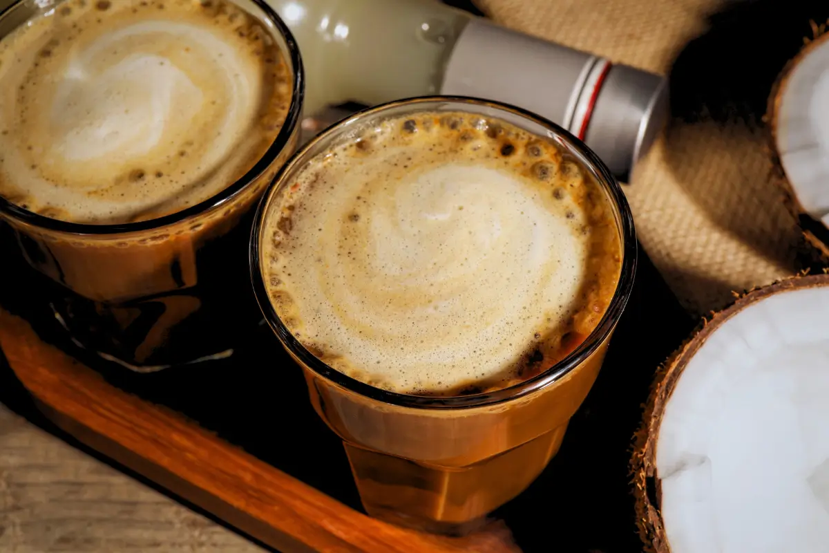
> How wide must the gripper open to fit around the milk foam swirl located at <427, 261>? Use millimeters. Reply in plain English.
The width of the milk foam swirl located at <427, 261> is 78 mm.
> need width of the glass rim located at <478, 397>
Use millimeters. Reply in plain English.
The real-world width of the glass rim located at <478, 397> is close to 79 mm.
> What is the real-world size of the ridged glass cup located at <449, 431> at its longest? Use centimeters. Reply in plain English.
The actual length of the ridged glass cup located at <449, 431> is close to 9.5 cm.
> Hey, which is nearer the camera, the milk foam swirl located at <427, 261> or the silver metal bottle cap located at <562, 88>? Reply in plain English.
When the milk foam swirl located at <427, 261> and the silver metal bottle cap located at <562, 88> are compared by distance to the camera, the closer is the milk foam swirl.
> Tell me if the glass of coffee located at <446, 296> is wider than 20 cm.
nope
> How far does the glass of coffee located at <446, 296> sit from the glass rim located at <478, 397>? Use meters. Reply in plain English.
The actual distance between the glass rim located at <478, 397> and the glass of coffee located at <446, 296> is close to 0.031 m.
